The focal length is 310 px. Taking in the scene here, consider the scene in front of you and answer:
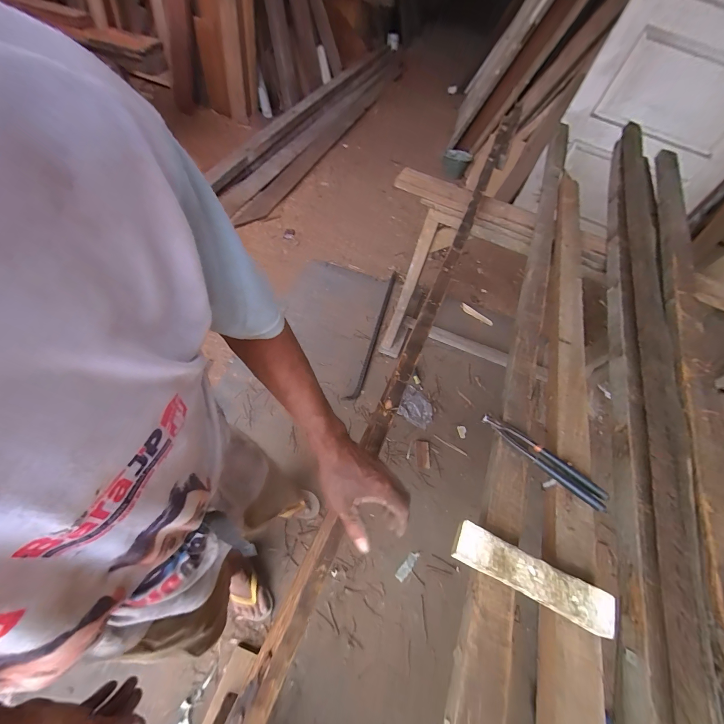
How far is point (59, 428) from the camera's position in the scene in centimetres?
14.8

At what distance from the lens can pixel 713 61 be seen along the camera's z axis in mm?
1153

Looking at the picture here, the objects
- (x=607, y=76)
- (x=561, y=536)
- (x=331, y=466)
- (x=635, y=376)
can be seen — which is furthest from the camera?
(x=607, y=76)

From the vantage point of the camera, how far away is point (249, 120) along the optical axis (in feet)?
7.31

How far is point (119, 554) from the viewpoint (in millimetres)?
232

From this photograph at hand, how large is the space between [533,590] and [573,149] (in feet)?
6.55

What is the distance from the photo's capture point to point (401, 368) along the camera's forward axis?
587mm

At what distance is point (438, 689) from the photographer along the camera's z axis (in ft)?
3.02

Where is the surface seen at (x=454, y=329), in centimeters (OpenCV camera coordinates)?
(49.3, -17.1, 166.5)

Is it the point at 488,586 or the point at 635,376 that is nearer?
the point at 488,586

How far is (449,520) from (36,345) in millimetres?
1284

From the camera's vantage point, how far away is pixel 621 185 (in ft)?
3.22

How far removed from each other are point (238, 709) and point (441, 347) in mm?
1434

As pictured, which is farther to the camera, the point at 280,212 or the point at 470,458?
the point at 280,212

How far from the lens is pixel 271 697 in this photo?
336 mm

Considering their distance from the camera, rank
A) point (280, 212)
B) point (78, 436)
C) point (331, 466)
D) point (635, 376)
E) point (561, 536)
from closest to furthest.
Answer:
point (78, 436), point (331, 466), point (561, 536), point (635, 376), point (280, 212)

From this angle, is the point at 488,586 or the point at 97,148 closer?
the point at 97,148

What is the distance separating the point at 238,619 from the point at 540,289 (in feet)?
4.29

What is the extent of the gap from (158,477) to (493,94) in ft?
7.81

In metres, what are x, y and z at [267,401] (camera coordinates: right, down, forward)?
(-0.420, 0.174, 1.389)

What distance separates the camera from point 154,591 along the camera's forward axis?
13.36 inches

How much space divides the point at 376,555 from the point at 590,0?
1.98m

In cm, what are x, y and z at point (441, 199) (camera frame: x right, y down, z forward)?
(25.3, -51.8, 99.4)
